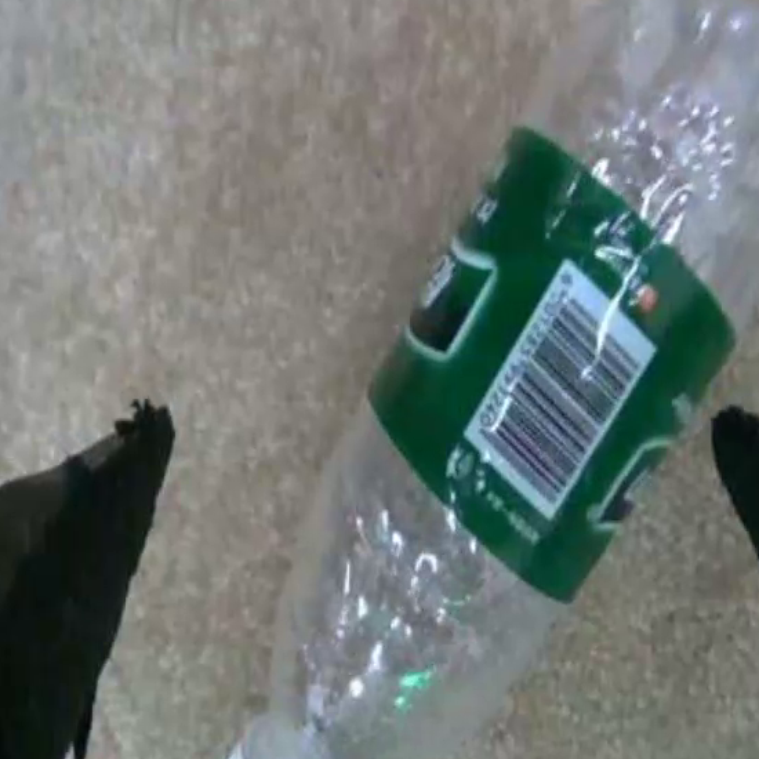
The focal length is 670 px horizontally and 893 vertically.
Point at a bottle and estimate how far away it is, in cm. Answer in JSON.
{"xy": [591, 291], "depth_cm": 11.9}
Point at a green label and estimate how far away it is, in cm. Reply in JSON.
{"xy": [563, 344], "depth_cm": 11.9}
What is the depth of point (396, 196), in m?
0.19
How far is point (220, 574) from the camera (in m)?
0.20
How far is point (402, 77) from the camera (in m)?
0.19
